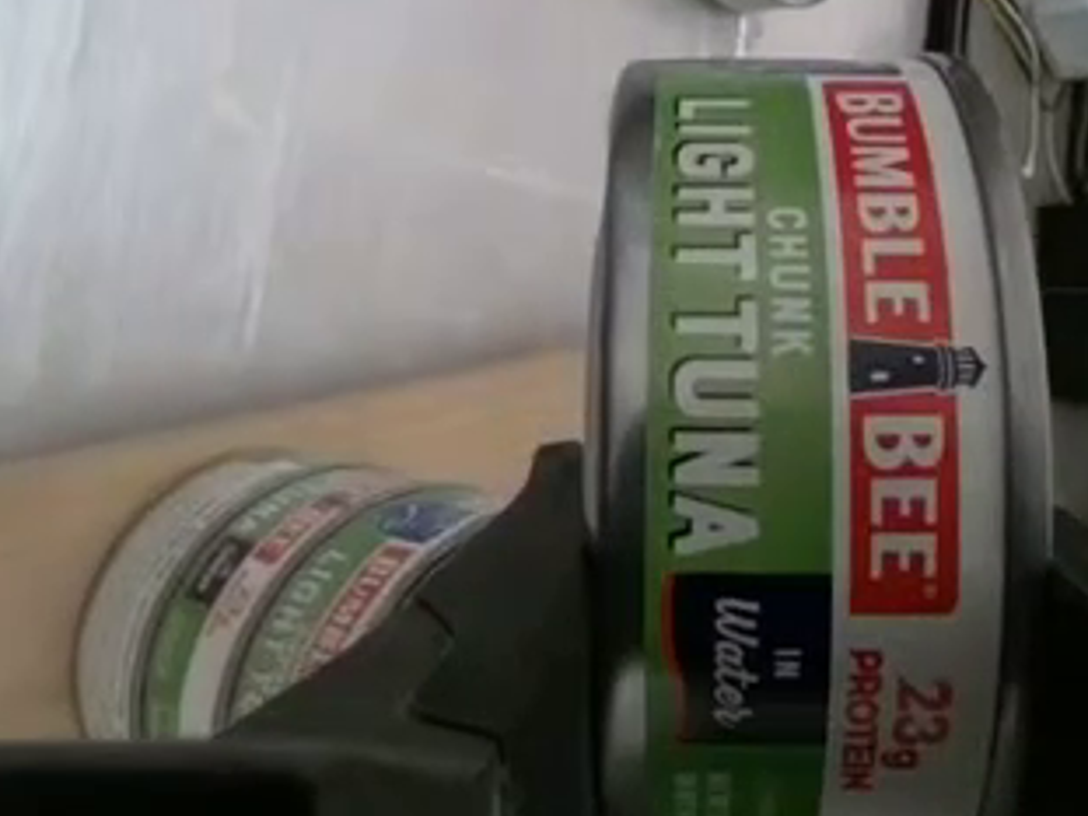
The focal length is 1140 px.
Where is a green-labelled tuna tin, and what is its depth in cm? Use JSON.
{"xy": [820, 397], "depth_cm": 8.1}
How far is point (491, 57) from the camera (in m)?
0.378
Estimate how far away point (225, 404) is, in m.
0.311
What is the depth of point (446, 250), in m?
0.367
